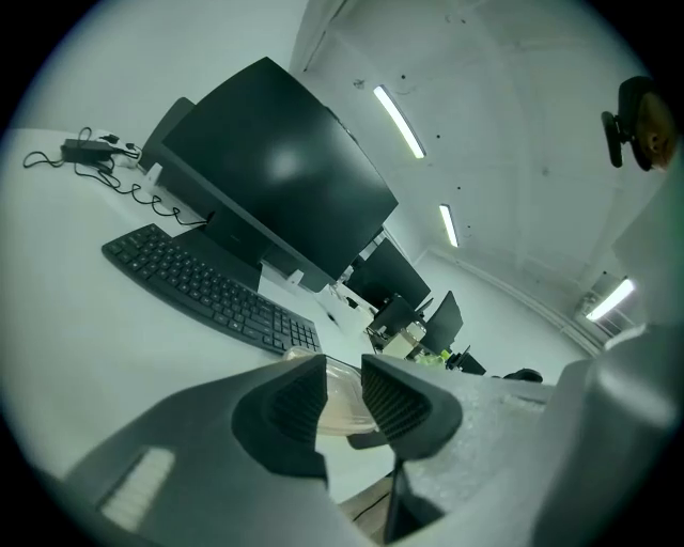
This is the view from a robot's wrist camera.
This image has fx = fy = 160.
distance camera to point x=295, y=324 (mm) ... 335
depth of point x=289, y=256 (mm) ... 525
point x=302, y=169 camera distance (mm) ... 306
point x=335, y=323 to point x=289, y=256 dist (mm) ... 283
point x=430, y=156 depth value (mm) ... 2206
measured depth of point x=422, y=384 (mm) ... 57
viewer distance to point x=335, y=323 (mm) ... 562
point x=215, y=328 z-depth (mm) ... 185
